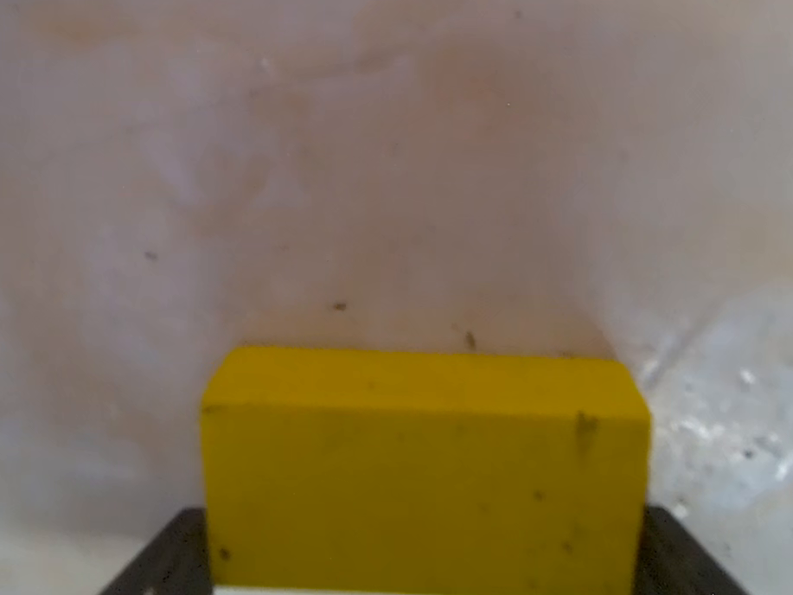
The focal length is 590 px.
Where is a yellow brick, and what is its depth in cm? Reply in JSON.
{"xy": [399, 472], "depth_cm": 7.9}
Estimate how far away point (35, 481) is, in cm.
9.9
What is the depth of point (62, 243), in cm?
8.8
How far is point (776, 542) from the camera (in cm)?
9.7
